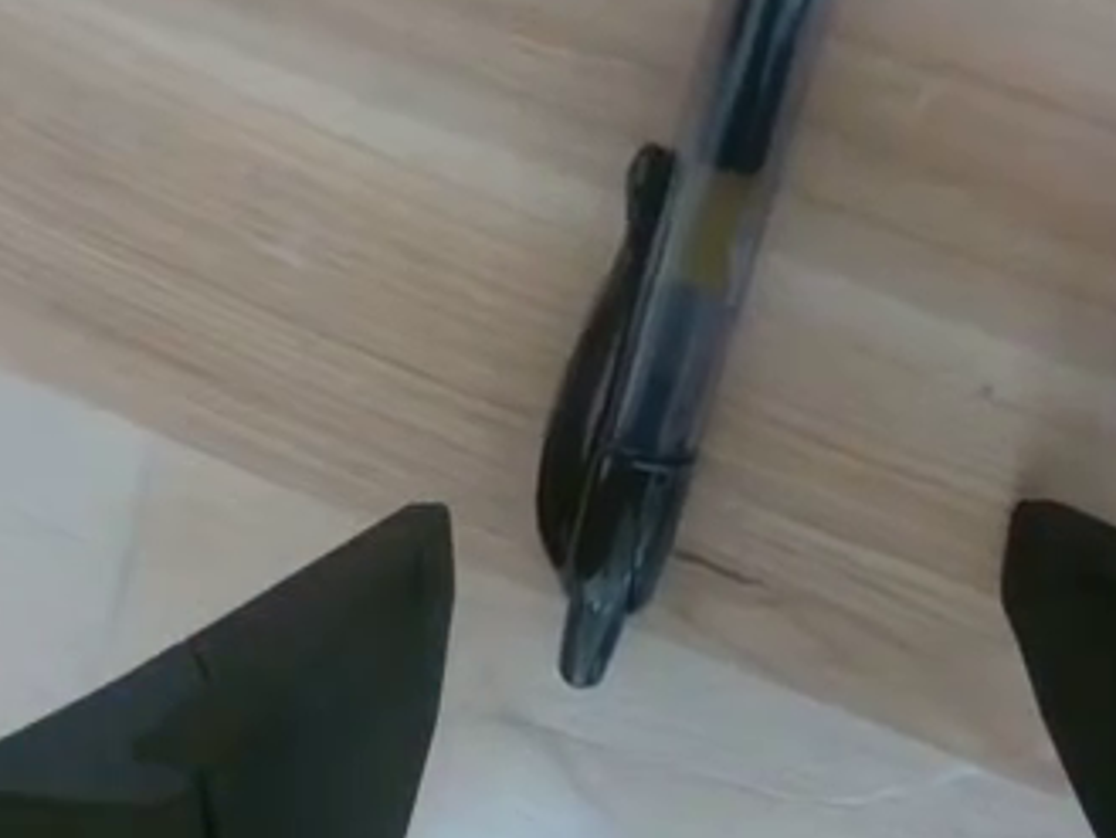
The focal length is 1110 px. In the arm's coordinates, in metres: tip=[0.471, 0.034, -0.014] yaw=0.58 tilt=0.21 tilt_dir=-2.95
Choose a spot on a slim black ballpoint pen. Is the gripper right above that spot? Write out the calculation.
Slim black ballpoint pen: at (632, 412)
Going straight down, the gripper lands at: (731, 533)
Offset right in the image ≈ -0.009 m
Offset up in the image ≈ 0.015 m
Image right, in the arm's axes = (cos(yaw), sin(yaw)) = (cos(0.58), sin(0.58)) = (0.836, 0.548)
Image up, in the arm's axes = (-sin(yaw), cos(yaw)) = (-0.548, 0.836)
Move = offset right * image right + offset up * image up = -0.009 * (0.836, 0.548) + 0.015 * (-0.548, 0.836) = (-0.016, 0.008) m
Goal = tip + move = (0.471, 0.034) + (-0.016, 0.008) = (0.455, 0.042) m
Length of the move = sqrt((-0.016)^2 + 0.008^2) = 0.018 m
Lined up (within 0.02 m)? 0.018 < 0.02, so yes
